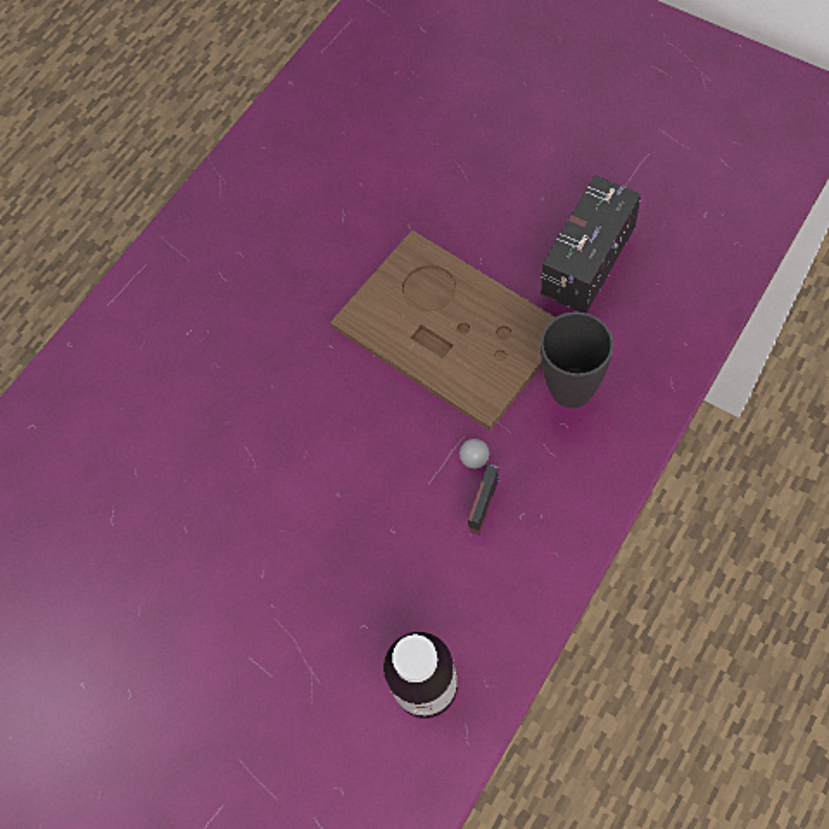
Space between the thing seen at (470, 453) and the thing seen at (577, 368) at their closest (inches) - 3 in
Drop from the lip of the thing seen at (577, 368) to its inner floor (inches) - 3 in
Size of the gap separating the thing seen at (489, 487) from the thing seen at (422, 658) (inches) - 4 in
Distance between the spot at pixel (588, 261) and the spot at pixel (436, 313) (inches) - 6 in
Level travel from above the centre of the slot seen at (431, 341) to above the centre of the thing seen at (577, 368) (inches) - 5 in
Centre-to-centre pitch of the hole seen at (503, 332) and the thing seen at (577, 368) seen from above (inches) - 3 in
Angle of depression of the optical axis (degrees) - 65°
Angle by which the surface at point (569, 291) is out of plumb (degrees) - 0°
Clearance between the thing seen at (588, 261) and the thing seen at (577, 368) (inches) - 2 in
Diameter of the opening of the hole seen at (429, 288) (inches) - 2 in
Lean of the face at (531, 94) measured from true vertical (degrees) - 90°
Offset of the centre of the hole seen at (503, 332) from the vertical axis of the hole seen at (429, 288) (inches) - 3 in
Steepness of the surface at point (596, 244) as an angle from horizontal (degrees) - 0°
